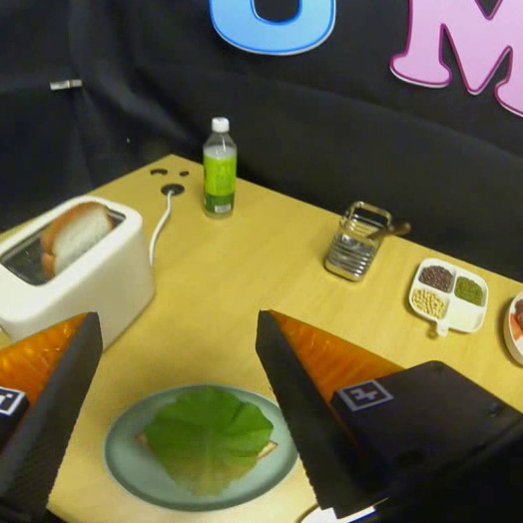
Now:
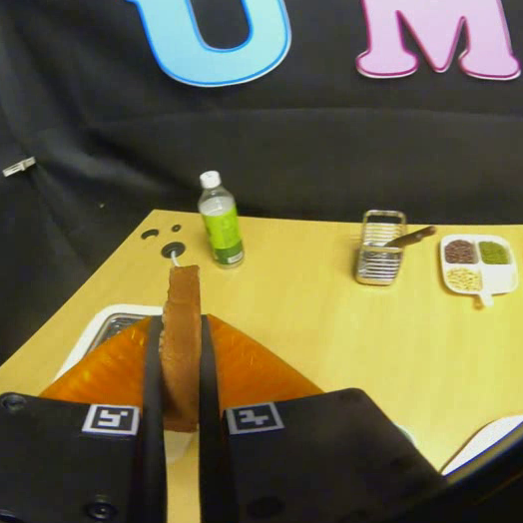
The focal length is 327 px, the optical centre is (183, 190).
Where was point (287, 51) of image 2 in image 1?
[328, 36]
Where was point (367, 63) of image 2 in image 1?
[401, 65]
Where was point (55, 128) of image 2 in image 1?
[108, 59]
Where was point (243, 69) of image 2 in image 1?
[284, 42]
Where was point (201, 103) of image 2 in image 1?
[238, 65]
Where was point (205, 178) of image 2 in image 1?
[216, 122]
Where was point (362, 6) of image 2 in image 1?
[409, 12]
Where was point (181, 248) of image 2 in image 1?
[179, 189]
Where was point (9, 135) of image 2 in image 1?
[66, 55]
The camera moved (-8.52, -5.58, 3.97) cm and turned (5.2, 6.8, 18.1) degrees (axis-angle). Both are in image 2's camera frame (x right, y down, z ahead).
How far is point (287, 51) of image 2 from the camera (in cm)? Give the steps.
Same point in image 1: (328, 36)
Lens distortion: too large to triangulate
Depth ≈ 52.0 cm
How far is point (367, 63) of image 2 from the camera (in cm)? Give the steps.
Same point in image 1: (401, 65)
Lens distortion: too large to triangulate
Depth ≈ 46.7 cm
